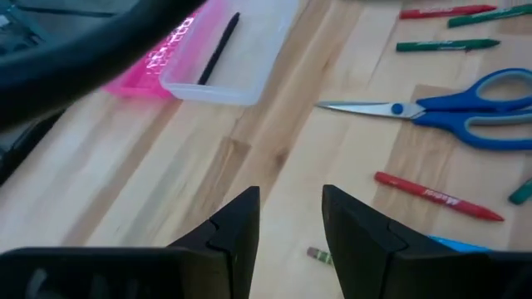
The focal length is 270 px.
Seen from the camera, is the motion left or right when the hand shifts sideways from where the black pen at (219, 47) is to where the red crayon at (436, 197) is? Right.
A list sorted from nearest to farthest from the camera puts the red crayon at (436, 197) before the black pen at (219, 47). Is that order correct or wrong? Correct.
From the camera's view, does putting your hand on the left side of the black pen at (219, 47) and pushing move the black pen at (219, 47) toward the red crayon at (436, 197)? Yes.
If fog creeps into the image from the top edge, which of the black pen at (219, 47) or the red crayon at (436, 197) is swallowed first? The black pen.
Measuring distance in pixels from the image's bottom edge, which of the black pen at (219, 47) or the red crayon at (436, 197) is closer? The red crayon.
